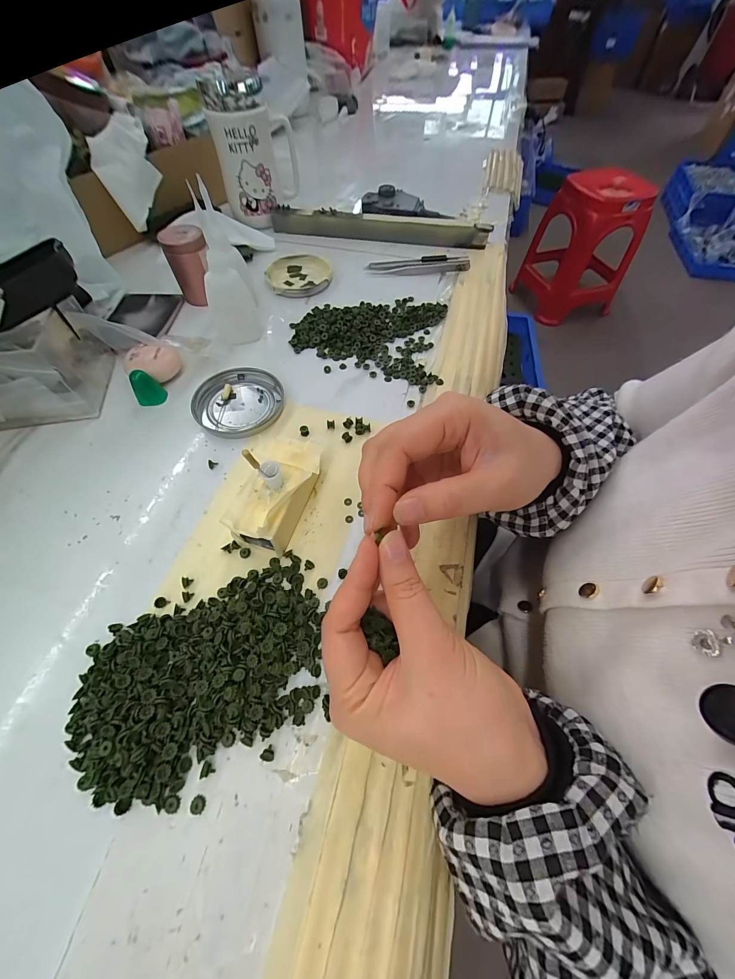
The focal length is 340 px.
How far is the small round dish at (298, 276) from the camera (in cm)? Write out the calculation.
Opposite edges: (265, 279), (333, 273)
True size: about 8.4 cm
Apparent size = sqrt((333 - 265)^2 + (279 - 273)^2) = 68 px
Depth = focal length * true size / apparent size = 340 * 8.4 / 68 = 42.0 cm
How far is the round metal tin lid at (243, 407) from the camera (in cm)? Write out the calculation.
Opposite edges: (190, 403), (284, 403)
True size: about 8.6 cm
Apparent size = 284 - 190 = 94 px
Depth = focal length * true size / apparent size = 340 * 8.6 / 94 = 31.1 cm
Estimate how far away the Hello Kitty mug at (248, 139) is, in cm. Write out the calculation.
Opposite edges: (228, 71), (269, 227)
True size: about 21.4 cm
Apparent size = sqrt((269 - 228)^2 + (227 - 71)^2) = 161 px
Depth = focal length * true size / apparent size = 340 * 21.4 / 161 = 45.2 cm
